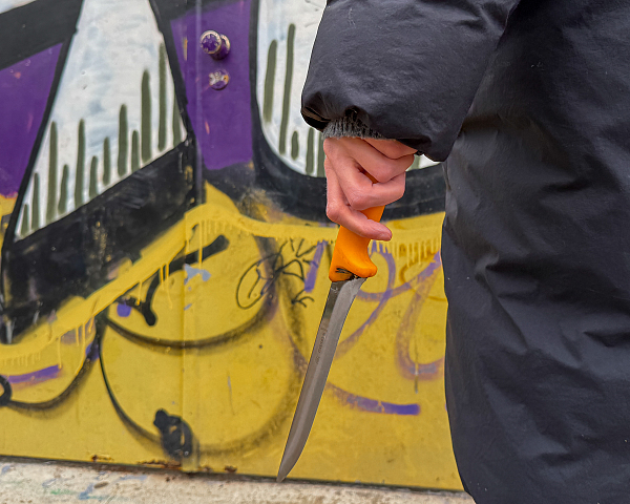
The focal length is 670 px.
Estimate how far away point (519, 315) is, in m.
0.495
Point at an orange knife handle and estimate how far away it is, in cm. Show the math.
Position in the image: (354, 251)
Endpoints: (339, 280), (374, 207)
Span in pixels = √((374 − 339)² + (280 − 207)²) = 81 px
Actual span ≈ 6.7 cm
Distance from the camera = focal length × actual span ÷ span in pixels = 670 × 6.7 ÷ 81 = 55.4 cm
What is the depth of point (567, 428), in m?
0.470
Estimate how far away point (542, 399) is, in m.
0.482
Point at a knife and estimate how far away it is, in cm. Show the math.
Position in the image: (330, 331)
Endpoints: (281, 480), (374, 180)
Span in pixels = √((374 − 281)² + (480 − 180)²) = 314 px
Actual span ≈ 27.1 cm
Distance from the camera = focal length × actual span ÷ span in pixels = 670 × 27.1 ÷ 314 = 57.8 cm
